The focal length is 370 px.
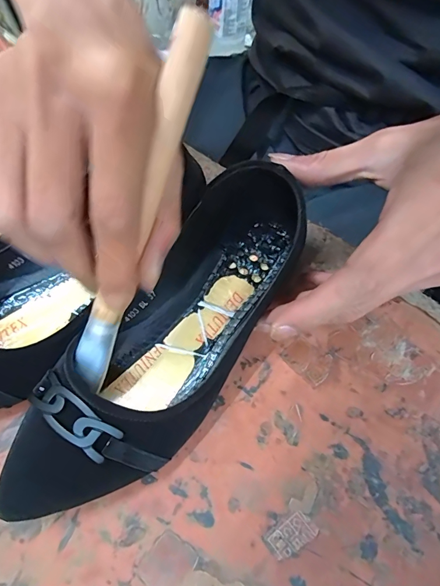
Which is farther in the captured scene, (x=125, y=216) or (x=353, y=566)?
(x=353, y=566)

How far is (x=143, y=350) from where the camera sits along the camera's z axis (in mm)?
233

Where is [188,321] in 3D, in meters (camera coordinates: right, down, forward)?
(-0.021, 0.020, 0.242)

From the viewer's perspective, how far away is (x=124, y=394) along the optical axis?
219 millimetres

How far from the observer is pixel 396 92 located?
1.013 ft

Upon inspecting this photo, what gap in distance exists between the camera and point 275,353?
24.2cm

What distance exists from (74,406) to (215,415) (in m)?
0.085

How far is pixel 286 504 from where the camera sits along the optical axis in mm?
199

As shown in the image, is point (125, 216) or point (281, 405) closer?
point (125, 216)

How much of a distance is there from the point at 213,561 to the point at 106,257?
16.7 centimetres

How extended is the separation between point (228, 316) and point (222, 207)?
2.73 inches

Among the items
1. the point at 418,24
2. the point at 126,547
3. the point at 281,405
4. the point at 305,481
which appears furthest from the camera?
the point at 418,24

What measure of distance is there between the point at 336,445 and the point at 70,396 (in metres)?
0.154

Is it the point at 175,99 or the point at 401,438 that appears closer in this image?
the point at 175,99

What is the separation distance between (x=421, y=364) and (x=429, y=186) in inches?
4.76

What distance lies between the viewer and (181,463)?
0.206 metres

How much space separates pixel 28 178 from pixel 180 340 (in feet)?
0.421

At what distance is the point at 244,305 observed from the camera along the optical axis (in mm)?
248

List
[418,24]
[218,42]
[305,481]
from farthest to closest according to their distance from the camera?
[218,42], [418,24], [305,481]

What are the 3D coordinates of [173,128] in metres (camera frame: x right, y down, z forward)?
(-0.019, -0.065, 0.157)

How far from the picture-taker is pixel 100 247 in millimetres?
155

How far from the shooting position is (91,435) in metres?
0.172

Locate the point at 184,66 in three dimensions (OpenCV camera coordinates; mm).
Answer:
(-14, -83, 149)
